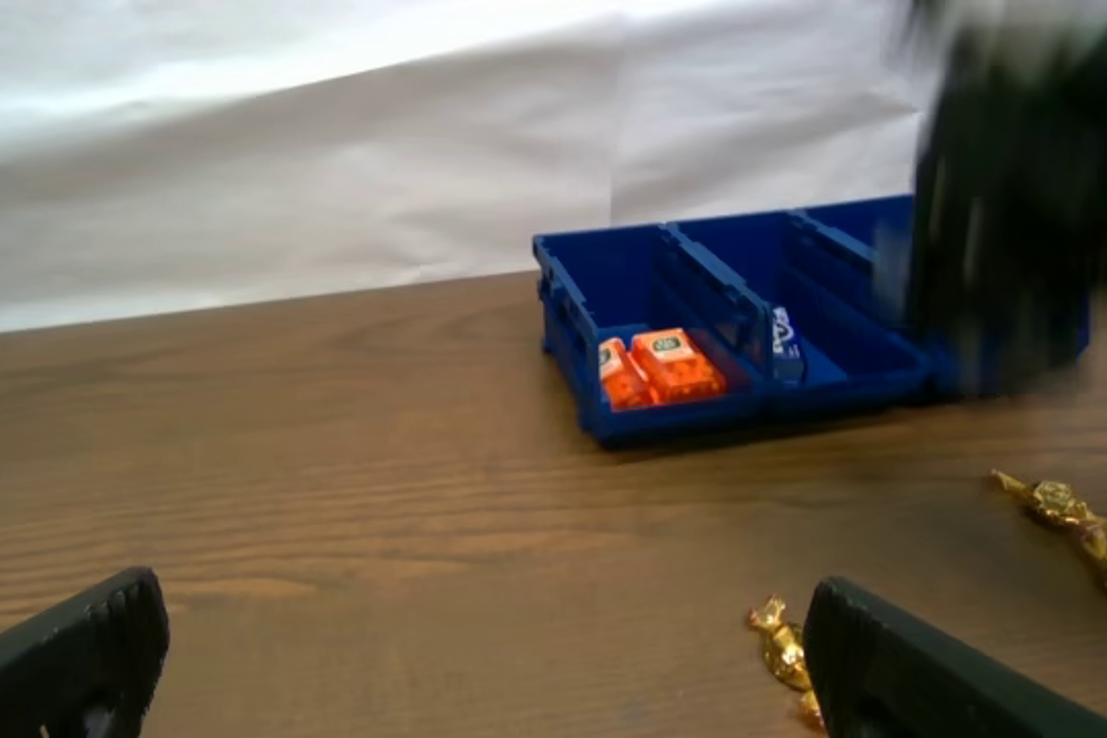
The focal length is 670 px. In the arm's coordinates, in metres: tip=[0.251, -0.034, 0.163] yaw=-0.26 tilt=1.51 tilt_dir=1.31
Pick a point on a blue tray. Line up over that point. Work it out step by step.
Blue tray: pixel (698, 275)
Where the gripper would land: below the image
Offset right in the image ≈ 0.120 m
Offset up in the image ≈ 0.340 m
Image right, in the arm's axes = (cos(yaw), sin(yaw)) = (cos(-0.26), sin(-0.26)) = (0.966, -0.257)
Image up, in the arm's axes = (-sin(yaw), cos(yaw)) = (0.257, 0.966)
Move = offset right · image right + offset up · image up = 0.120 · (0.966, -0.257) + 0.340 · (0.257, 0.966) = (0.203, 0.298) m
Goal = tip + move = (0.251, -0.034) + (0.203, 0.298) = (0.454, 0.264) m
Length of the move = √(0.203² + 0.298²) = 0.361 m
Already lined up (within 0.02 m)? 0.361 ≥ 0.02, so no
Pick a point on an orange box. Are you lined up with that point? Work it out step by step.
Orange box: pixel (683, 376)
Where the gripper would land: below the image
Offset right in the image ≈ 0.102 m
Offset up in the image ≈ 0.284 m
Image right, in the arm's axes = (cos(yaw), sin(yaw)) = (cos(-0.26), sin(-0.26)) = (0.966, -0.257)
Image up, in the arm's axes = (-sin(yaw), cos(yaw)) = (0.257, 0.966)
Move = offset right · image right + offset up · image up = 0.102 · (0.966, -0.257) + 0.284 · (0.257, 0.966) = (0.172, 0.248) m
Goal = tip + move = (0.251, -0.034) + (0.172, 0.248) = (0.423, 0.214) m
Length of the move = √(0.172² + 0.248²) = 0.302 m
Lined up (within 0.02 m)? 0.302 ≥ 0.02, so no
